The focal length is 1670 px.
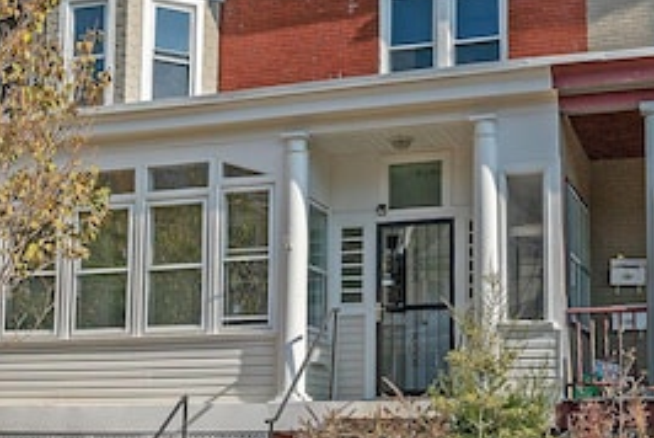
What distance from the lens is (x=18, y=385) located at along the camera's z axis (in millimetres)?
19268

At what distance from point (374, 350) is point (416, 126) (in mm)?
2725

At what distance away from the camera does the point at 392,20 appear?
852 inches

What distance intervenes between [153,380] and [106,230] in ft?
6.03

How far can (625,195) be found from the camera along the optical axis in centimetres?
2024

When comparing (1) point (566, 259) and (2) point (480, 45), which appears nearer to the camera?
(1) point (566, 259)

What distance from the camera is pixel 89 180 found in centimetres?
1650

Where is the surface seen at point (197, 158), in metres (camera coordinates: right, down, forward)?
(-1.46, -0.68, 18.88)

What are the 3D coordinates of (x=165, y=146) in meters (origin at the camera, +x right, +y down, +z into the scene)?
(-1.84, -0.82, 18.99)

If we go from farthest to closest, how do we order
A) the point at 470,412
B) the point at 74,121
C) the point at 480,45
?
the point at 480,45, the point at 74,121, the point at 470,412

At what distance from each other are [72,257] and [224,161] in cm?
278

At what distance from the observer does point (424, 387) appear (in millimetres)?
18935

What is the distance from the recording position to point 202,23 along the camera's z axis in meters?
22.3

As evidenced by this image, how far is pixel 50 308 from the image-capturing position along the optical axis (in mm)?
19402

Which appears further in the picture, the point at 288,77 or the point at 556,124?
the point at 288,77

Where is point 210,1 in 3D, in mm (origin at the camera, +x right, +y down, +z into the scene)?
(-1575, -2941, 22434)

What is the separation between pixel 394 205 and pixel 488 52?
2.77 metres

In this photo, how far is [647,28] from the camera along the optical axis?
20.5 metres

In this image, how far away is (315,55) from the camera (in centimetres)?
2188

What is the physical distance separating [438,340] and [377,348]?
711mm

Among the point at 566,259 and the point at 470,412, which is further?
the point at 566,259

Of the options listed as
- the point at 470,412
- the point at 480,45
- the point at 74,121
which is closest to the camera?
the point at 470,412

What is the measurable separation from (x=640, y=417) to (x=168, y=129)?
792cm
